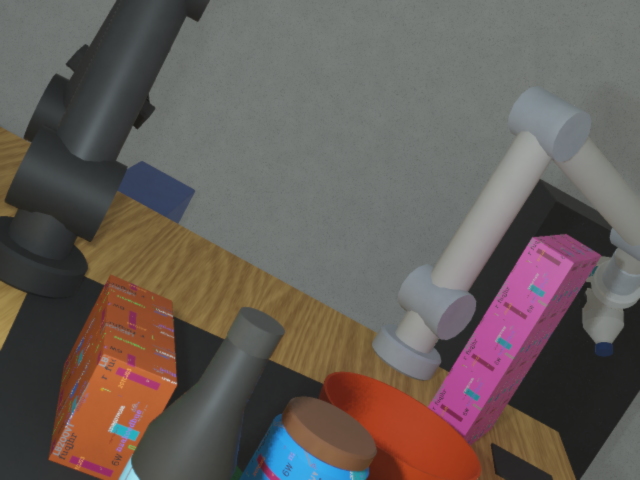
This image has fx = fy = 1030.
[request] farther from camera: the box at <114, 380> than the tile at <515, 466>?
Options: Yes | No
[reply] No
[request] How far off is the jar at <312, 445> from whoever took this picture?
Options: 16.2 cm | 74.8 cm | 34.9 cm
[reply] 74.8 cm
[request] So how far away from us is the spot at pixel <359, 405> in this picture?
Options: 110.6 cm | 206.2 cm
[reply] 110.6 cm
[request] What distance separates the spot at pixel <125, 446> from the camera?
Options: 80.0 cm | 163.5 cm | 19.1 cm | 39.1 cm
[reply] 80.0 cm
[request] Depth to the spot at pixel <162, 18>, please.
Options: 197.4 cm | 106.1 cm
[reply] 106.1 cm
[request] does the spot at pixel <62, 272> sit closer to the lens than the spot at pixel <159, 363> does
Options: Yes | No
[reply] No
